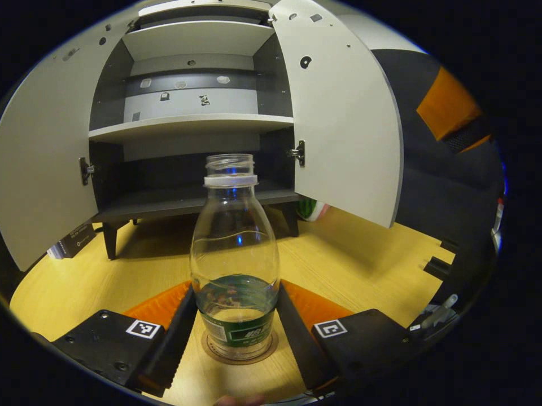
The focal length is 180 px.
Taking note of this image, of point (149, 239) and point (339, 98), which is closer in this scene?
point (339, 98)

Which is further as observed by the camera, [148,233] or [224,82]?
[224,82]

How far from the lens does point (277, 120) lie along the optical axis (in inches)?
14.12

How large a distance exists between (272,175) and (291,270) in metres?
0.325

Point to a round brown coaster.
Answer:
[268, 352]

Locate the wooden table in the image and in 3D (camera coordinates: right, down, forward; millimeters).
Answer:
(355, 265), at (185, 145, 334)

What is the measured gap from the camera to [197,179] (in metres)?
0.553

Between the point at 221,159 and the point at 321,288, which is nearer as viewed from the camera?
the point at 221,159

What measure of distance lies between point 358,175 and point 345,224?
309 mm

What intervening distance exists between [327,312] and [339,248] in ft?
1.103

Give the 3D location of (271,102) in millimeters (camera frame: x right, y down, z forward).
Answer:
(19, -365, 498)

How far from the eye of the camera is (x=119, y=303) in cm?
16.5

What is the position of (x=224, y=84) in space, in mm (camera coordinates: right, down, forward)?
(-146, -510, 524)

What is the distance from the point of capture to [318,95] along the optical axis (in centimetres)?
28.8

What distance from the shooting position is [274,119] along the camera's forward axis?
35.4 cm

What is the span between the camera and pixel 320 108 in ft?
0.969

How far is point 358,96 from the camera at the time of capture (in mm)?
213

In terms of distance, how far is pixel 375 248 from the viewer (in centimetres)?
39.1

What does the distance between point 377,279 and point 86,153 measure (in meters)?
0.632
